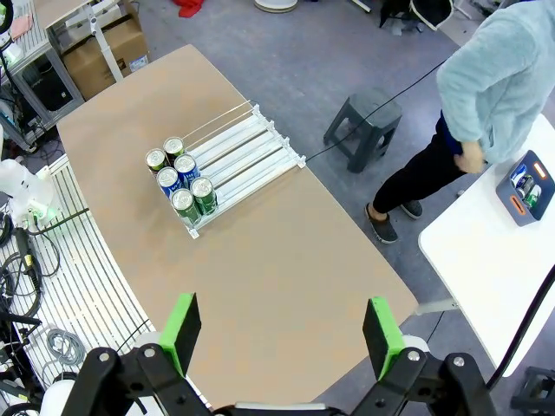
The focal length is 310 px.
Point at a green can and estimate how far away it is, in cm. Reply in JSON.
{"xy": [201, 188], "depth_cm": 69.9}
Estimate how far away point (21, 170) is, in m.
0.760
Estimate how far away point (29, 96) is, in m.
1.446
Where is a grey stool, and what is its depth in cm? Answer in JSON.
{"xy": [382, 123], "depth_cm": 155.2}
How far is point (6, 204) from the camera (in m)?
0.881
